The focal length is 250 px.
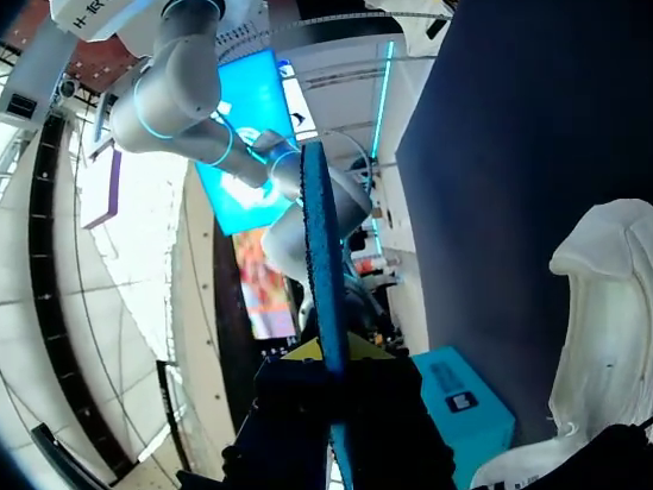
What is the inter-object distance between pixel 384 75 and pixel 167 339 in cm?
670.5

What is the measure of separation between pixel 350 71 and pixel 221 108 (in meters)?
2.63

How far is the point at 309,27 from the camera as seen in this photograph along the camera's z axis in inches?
48.50

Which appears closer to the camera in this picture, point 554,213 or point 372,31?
point 554,213

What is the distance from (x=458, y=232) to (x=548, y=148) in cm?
32.1

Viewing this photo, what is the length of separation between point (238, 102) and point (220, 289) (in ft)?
18.61

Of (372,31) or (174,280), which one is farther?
(174,280)

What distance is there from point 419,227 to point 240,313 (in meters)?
6.53

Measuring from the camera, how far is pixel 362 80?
10.346 ft

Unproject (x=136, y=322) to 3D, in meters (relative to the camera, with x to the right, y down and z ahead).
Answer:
(-4.108, 1.694, 4.080)

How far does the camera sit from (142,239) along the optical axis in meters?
4.50

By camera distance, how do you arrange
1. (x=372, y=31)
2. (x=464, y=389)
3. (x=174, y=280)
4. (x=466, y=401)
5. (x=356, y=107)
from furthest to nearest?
(x=174, y=280) > (x=356, y=107) > (x=372, y=31) > (x=464, y=389) > (x=466, y=401)

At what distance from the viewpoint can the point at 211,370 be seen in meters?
5.30

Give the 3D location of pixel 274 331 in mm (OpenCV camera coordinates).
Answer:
(-1506, 2454, 6790)

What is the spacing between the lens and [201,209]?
5746 millimetres

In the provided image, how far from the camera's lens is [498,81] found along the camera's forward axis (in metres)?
0.20

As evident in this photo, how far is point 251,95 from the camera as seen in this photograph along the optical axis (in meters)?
1.16

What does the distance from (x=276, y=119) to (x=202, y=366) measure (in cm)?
606.3

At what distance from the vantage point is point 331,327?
0.250 feet

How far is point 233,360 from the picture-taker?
19.267 ft

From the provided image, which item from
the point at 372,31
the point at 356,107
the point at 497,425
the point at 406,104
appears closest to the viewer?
the point at 497,425

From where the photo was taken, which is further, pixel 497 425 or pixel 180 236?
pixel 180 236

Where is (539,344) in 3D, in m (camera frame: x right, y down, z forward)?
(0.274, 0.134, 0.221)
